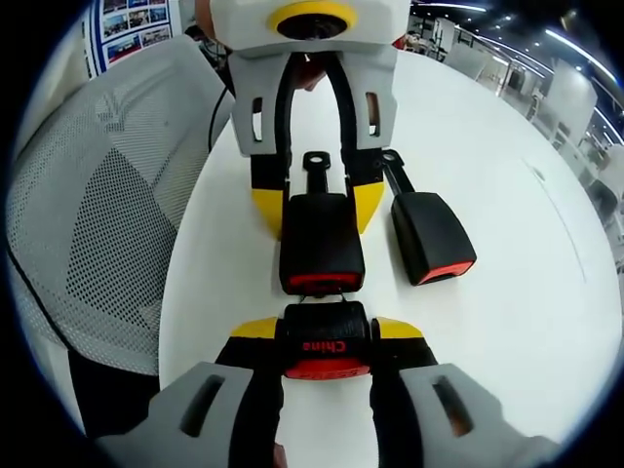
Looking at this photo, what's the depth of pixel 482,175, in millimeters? 212
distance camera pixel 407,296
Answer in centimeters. 13.3
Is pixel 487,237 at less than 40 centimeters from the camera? yes
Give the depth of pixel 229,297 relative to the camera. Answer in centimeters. 13.2
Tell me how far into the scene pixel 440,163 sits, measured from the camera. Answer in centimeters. 21.9
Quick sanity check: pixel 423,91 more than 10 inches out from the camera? yes
